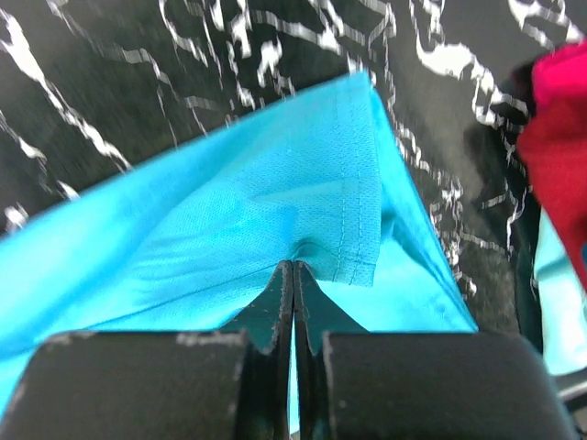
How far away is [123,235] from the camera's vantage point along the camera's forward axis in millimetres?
227

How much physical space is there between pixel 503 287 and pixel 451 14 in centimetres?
18.3

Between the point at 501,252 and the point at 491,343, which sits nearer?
the point at 491,343

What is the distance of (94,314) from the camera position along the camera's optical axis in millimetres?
238

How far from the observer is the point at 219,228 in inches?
8.17

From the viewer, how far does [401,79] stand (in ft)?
0.683

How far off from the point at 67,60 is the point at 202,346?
23.0 cm

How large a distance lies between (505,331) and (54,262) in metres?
0.322

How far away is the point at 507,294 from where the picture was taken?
0.845 feet

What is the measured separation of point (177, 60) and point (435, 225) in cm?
18.9

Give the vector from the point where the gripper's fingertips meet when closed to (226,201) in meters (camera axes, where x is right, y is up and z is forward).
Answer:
(-0.038, 0.032, 0.053)

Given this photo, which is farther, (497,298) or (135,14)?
(497,298)

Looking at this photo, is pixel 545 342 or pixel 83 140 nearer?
pixel 83 140

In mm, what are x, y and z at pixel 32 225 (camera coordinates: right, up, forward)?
(-169, -1, 226)

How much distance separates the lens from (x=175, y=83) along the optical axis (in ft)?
0.674

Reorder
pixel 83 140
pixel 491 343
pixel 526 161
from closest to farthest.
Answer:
1. pixel 491 343
2. pixel 526 161
3. pixel 83 140

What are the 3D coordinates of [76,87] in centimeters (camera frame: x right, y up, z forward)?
(-12.7, 7.8, 20.4)

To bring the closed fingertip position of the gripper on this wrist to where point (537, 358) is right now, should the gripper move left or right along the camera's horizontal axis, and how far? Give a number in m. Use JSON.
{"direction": "right", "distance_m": 0.024}

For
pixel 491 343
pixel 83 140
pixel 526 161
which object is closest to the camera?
pixel 491 343

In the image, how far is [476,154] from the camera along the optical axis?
0.224m

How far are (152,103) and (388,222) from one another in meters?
0.159

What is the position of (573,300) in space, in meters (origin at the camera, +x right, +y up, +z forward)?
(0.181, -0.050, 0.232)

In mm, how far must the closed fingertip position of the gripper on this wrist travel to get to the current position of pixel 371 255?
40

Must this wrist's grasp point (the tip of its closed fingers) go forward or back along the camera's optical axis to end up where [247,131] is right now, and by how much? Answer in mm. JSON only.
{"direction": "forward", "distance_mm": 59}

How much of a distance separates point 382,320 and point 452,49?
0.175m

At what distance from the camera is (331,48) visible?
202mm

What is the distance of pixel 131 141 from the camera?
21.5 centimetres
